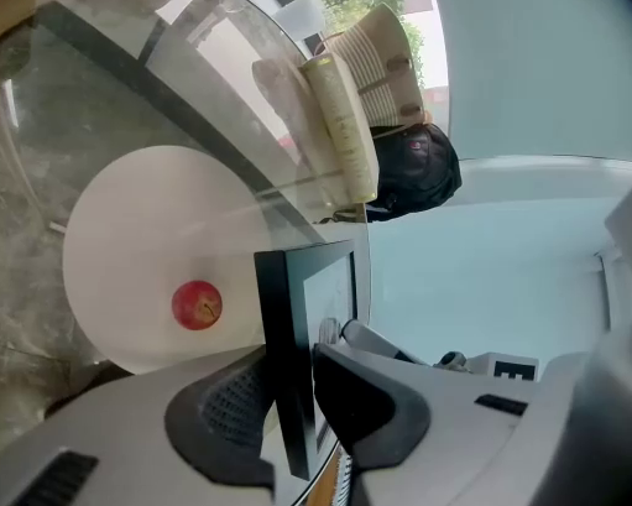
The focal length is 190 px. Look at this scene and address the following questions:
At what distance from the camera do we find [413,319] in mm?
1565

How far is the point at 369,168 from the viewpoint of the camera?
28.5 cm

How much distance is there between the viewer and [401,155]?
20.19 inches

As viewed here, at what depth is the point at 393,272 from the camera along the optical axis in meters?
1.556

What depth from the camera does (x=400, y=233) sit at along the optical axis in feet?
3.313

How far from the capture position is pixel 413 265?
1.424 m

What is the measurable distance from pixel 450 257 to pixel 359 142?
1288 millimetres

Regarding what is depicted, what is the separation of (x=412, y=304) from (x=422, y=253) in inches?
25.11

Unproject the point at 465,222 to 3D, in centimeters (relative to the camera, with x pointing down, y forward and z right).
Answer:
(-15.4, 82.1, 75.4)

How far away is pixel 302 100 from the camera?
0.228 m

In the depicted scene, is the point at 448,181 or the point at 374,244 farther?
the point at 374,244

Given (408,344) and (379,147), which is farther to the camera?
(408,344)

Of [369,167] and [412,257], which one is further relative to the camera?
[412,257]

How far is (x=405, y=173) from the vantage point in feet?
1.680

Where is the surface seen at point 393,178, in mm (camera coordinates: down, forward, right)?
(-225, 538, 240)

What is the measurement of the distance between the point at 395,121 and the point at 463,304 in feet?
5.104

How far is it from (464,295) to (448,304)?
15.8 centimetres
